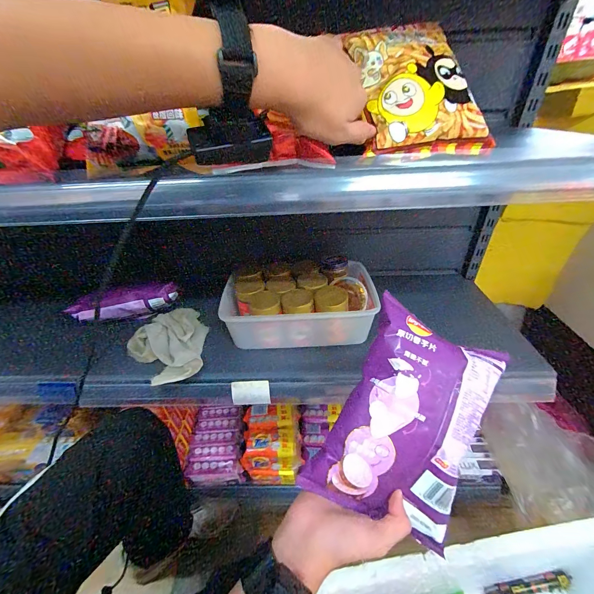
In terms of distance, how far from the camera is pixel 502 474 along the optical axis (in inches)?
25.05

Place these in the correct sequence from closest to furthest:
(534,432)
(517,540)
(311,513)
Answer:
(311,513) → (517,540) → (534,432)

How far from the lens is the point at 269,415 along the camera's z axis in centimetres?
71.4

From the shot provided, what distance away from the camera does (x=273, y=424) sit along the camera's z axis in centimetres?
70.1

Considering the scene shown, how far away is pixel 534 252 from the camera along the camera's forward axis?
85.1cm

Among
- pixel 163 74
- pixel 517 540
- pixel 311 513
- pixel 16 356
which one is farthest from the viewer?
pixel 16 356

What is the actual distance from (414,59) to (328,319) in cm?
38.9

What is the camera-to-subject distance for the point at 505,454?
0.67 metres

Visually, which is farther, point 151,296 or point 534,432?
point 534,432

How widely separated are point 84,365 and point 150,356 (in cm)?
15.0

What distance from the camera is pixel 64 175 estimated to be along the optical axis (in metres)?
0.34

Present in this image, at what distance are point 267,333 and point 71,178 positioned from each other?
14.87 inches

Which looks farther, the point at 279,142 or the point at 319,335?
the point at 319,335

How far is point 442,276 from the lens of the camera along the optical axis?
792mm

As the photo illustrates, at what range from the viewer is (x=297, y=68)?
227 mm

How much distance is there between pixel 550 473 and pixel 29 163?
1.16 metres

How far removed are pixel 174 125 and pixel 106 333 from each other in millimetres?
501

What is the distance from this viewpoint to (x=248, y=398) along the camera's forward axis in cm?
54.0

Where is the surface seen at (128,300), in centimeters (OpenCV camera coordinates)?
(-35.9, 0.7, 61.7)

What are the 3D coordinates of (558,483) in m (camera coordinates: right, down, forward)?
(0.632, 0.450, 0.697)

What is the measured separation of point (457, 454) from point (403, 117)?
35.0 centimetres

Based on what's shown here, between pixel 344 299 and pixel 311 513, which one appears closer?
pixel 311 513

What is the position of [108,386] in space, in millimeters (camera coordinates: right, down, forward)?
(-357, 170, 548)
